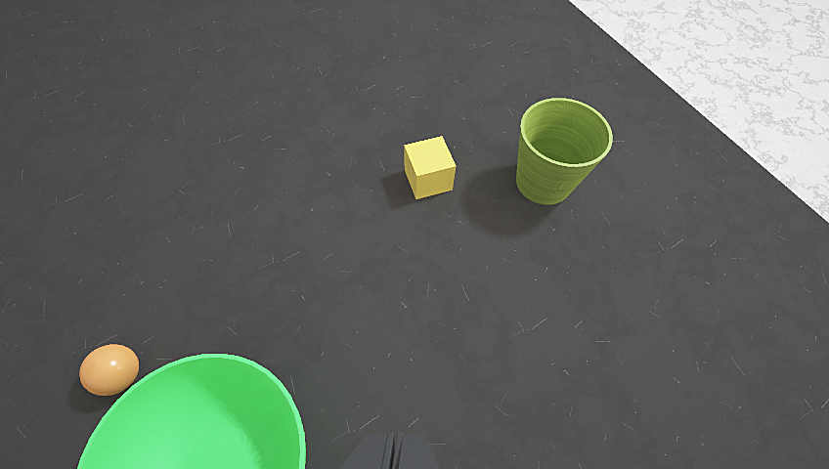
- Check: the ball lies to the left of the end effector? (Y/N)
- Y
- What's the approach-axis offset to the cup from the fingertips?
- Something like 34.1 cm.
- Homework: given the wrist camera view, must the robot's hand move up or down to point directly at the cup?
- Move up in the image.
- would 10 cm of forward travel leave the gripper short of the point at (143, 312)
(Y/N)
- Y
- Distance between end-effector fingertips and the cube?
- Around 33.5 cm, I'd say.
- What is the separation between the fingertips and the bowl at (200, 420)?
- Approximately 28.9 cm.
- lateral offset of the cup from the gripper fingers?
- 15.2 cm right or so.
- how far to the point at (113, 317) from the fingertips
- The fingertips are 37.9 cm from the point at (113, 317).
